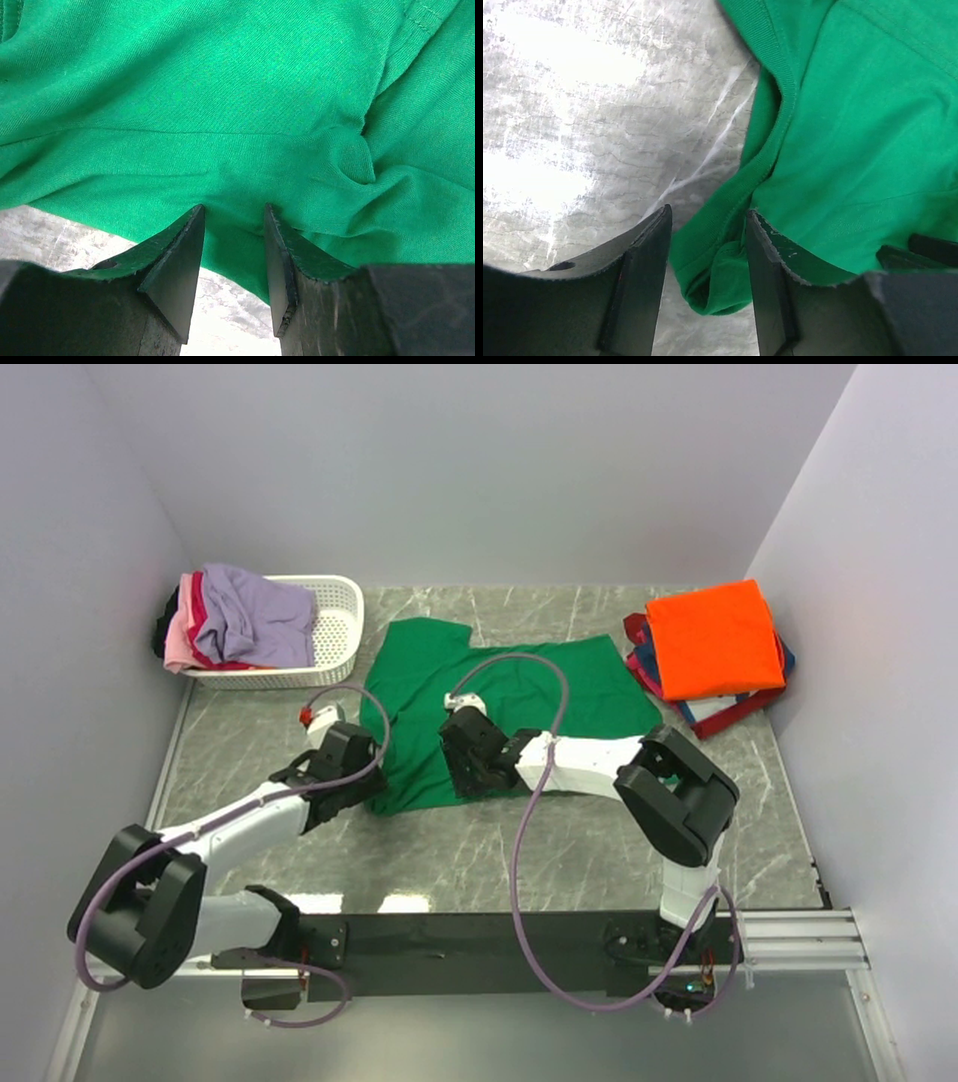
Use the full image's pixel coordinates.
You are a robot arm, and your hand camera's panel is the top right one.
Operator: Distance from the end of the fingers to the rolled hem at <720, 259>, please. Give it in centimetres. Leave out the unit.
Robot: 3.8
